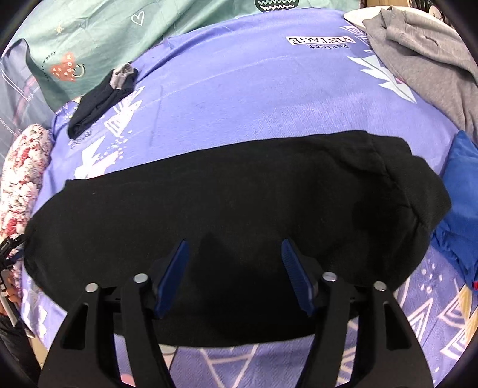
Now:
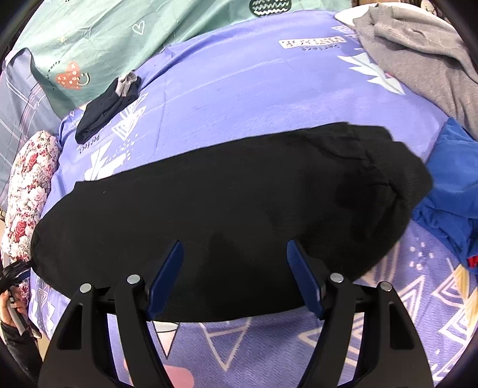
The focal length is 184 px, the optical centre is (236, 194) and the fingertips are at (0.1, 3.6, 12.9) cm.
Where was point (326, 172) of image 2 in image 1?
[344, 187]
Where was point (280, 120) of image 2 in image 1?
[290, 122]
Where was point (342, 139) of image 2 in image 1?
[361, 150]
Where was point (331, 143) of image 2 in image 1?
[350, 154]
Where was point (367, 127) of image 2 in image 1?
[387, 138]
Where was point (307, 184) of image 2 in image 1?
[323, 200]
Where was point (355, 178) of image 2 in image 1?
[374, 195]
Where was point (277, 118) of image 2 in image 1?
[286, 120]
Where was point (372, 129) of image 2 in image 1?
[391, 140]
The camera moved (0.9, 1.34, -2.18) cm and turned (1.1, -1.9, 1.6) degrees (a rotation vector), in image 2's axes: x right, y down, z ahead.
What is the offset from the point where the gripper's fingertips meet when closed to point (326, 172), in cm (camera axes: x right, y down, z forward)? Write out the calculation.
In image 1: (344, 187)
Lens distortion: too large to triangulate
Depth ~ 14.0 cm
Right of the camera ~ 7.5 cm
Down from the camera ~ -1.9 cm
Offset = (right, down, depth) - fingertips = (7.5, -1.9, 14.0) - (0.1, 3.6, 12.9) = (7.4, -5.5, 1.1) cm
Between the fingers? no
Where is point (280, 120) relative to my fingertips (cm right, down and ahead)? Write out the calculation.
In image 1: (290, 122)
Lens distortion: small
With the camera's turn undone = (290, 122) rotated by (-1.1, 1.9, -1.6) degrees = (294, 124)
Parallax in x = 294 - 280 = 14 px
Pixels from centre = 294 - 236 = 58 px
Depth = (focal length * move right - pixels from centre * move ahead) / parallax = (184 * 0.9 - 58 * (-2.18)) / 14 = (165.6 - (-126.44)) / 14 = 292.04 / 14 = 20.9 cm
Right of the camera ~ 5.4 cm
Down from the camera ~ -9.2 cm
Offset = (right, down, depth) - fingertips = (5.4, -9.2, 20.9) - (0.1, 3.6, 12.9) = (5.3, -12.8, 8.0) cm
Between the fingers? no
